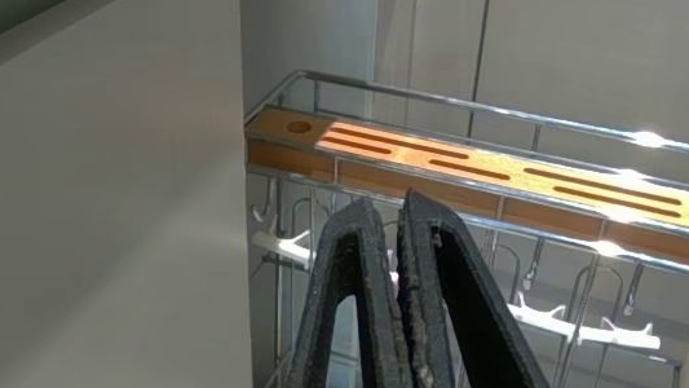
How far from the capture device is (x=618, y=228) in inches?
23.37

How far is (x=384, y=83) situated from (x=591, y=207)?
0.835 feet

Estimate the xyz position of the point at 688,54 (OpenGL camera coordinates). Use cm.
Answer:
(28.9, 11.6, -73.1)

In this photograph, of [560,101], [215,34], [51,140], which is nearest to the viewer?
[51,140]

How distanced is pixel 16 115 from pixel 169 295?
0.560 feet

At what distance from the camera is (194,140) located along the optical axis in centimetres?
43.2

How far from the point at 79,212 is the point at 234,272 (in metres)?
0.193

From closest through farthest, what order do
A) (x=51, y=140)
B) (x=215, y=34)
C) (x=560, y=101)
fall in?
(x=51, y=140)
(x=215, y=34)
(x=560, y=101)

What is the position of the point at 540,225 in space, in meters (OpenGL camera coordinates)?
(0.142, -0.024, -0.618)

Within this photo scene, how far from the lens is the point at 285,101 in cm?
76.2

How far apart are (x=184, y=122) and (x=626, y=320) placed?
37.6 cm

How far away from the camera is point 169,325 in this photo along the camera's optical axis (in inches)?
17.64

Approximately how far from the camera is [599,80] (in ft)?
2.507

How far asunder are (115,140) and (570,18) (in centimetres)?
50.2

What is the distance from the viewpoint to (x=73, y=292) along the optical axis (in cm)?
35.2

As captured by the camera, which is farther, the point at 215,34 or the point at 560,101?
the point at 560,101

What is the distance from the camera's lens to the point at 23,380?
330mm

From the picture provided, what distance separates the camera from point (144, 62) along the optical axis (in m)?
0.369

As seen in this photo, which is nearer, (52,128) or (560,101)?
(52,128)

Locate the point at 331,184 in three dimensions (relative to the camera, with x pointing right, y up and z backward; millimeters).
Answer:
(-11, 7, -663)

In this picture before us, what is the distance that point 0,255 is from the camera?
300 mm

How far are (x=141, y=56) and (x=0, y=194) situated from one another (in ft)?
0.323
